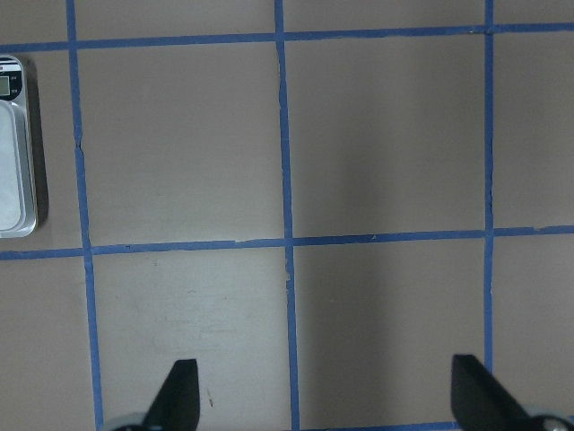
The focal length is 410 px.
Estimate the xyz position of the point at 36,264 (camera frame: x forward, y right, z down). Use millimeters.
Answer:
(487, -299, 58)

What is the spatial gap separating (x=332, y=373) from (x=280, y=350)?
0.069 m

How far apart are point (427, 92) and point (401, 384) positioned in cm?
35.1

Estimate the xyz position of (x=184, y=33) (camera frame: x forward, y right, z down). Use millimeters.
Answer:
(474, -122, -207)

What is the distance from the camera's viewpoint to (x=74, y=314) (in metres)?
0.491

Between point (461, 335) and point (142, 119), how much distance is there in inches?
18.03

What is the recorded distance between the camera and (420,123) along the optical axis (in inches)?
19.14

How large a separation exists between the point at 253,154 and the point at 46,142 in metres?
0.239

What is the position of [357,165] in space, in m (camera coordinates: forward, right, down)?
(0.488, 0.078, -0.058)

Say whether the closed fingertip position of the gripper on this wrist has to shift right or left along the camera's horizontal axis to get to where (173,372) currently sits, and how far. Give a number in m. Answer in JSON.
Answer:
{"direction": "left", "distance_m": 0.050}

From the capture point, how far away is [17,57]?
471 mm

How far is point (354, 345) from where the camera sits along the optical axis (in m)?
0.502

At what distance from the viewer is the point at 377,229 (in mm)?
493

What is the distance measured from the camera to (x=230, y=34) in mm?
475

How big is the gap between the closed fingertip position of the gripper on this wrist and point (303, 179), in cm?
34.2

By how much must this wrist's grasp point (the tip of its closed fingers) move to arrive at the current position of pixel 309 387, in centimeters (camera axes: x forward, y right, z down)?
(34.3, 1.1, 15.1)

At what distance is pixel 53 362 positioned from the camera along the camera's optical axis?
1.621ft

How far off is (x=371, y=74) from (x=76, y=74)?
0.339 m

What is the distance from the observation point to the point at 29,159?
469 millimetres

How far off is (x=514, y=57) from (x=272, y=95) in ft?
0.941

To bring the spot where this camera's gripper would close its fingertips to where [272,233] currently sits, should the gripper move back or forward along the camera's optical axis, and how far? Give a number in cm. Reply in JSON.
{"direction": "forward", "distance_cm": 33.1}

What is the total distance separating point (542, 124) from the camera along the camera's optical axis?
48.9cm
